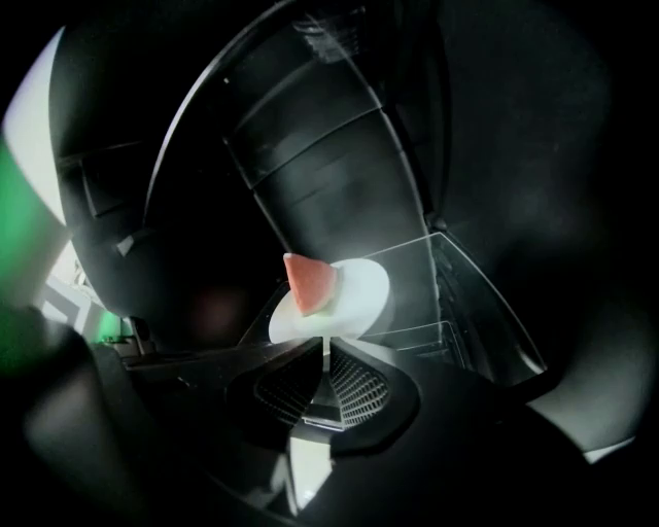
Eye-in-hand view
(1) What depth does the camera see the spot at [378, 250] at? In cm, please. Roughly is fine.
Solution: Around 29 cm.
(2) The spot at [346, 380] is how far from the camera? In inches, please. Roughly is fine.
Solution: 3 in, roughly.
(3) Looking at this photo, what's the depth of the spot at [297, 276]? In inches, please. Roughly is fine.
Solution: Somewhere near 6 in.
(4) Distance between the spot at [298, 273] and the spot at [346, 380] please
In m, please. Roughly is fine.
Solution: Around 0.11 m.
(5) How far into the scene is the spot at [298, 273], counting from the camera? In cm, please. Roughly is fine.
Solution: 17 cm.
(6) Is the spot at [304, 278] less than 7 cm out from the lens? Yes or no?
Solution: no
